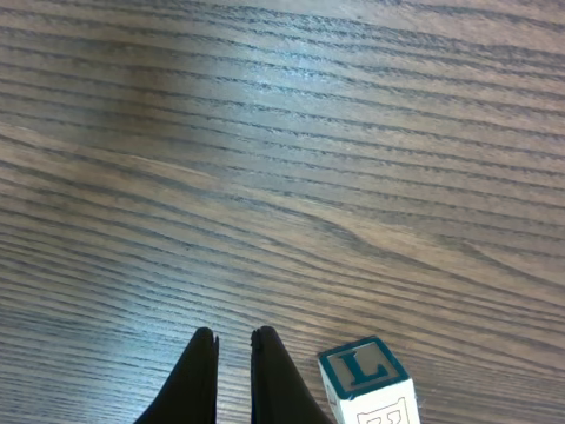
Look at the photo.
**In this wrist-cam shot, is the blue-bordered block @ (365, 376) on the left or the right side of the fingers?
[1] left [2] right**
[2]

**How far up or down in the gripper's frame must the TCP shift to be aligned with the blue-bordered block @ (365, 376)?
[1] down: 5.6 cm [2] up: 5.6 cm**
[1]

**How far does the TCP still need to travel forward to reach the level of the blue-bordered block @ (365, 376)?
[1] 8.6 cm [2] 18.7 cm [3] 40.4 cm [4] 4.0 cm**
[4]

